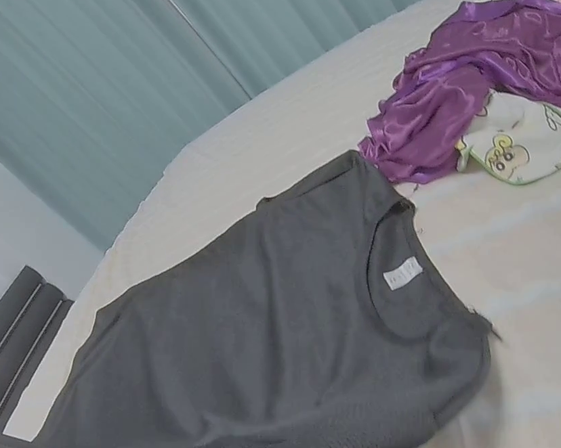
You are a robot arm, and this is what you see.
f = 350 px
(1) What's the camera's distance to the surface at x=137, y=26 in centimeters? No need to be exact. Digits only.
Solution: 154
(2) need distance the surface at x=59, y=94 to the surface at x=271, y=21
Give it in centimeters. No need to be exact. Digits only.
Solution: 123
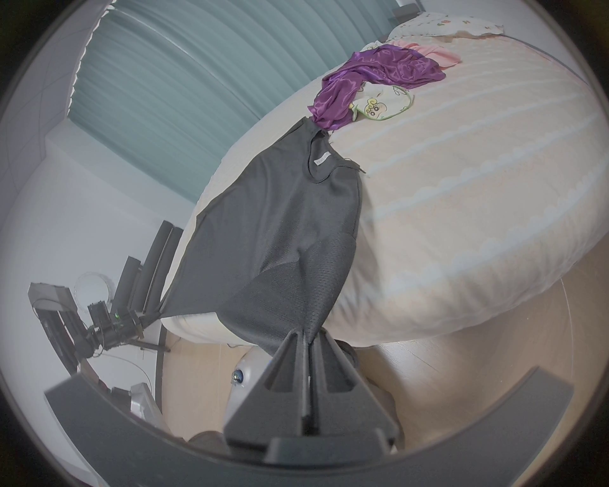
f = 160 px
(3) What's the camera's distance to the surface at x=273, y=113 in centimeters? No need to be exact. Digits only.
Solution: 89
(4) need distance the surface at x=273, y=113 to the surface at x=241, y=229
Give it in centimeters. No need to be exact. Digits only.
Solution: 100
